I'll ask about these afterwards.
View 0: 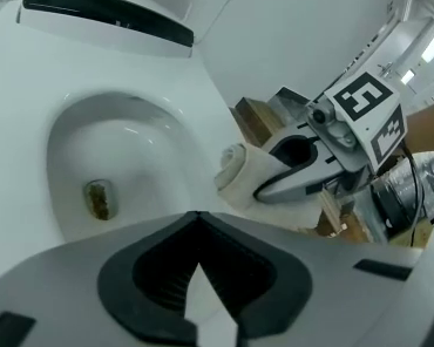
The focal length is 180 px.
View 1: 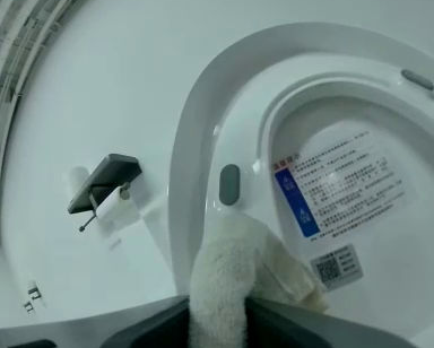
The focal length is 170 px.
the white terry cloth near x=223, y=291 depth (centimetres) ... 7.3
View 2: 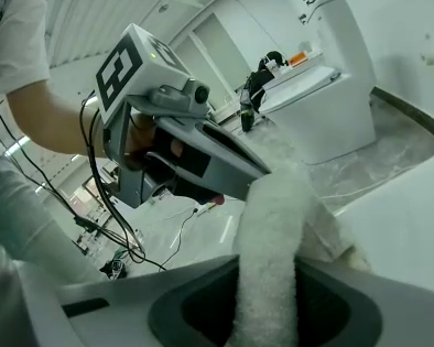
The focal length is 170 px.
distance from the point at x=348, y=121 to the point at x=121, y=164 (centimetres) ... 84.7
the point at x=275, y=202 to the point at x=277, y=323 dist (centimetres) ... 6.5
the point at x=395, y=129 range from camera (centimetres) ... 53.3
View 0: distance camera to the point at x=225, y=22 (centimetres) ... 54.7
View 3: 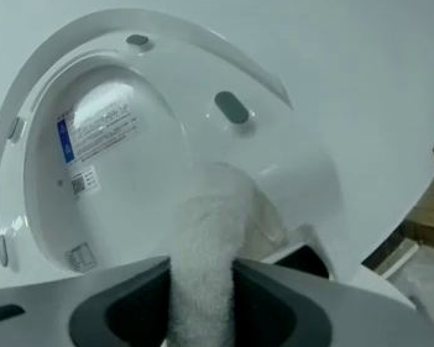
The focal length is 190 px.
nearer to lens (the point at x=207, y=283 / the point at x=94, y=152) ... point at x=207, y=283
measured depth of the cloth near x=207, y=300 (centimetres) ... 8.2
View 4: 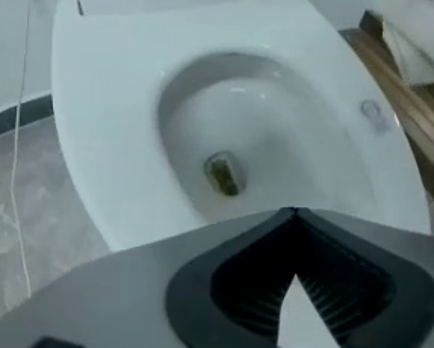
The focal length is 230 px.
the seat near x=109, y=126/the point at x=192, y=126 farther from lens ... point at x=192, y=126
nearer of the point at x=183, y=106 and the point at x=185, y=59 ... point at x=185, y=59
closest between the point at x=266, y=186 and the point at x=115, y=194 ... point at x=115, y=194
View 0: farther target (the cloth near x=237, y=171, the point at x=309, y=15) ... point at x=309, y=15
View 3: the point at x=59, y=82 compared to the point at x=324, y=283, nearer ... point at x=324, y=283
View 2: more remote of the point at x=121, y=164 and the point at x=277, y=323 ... point at x=121, y=164
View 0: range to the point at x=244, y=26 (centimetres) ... 60.1
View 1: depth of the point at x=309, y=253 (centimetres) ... 15.2
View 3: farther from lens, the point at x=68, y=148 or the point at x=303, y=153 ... point at x=68, y=148
